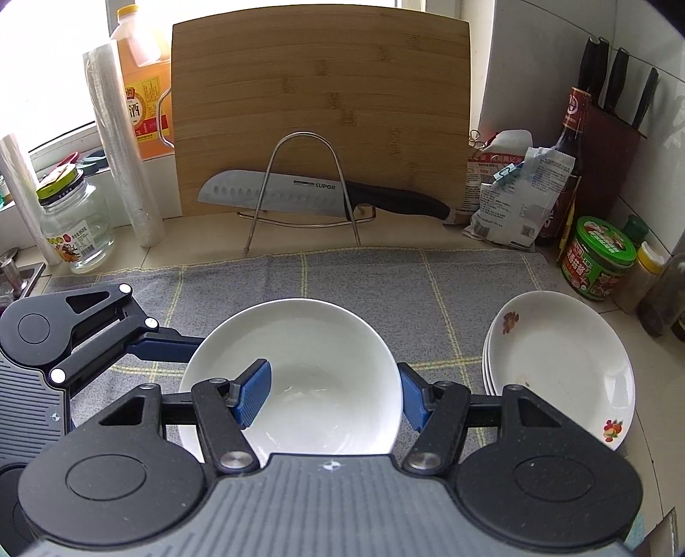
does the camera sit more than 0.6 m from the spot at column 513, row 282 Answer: No.
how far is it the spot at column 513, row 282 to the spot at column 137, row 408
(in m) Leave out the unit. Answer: 0.399
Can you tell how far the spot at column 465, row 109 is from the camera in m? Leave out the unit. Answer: 0.312
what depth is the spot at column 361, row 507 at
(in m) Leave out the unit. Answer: 0.044
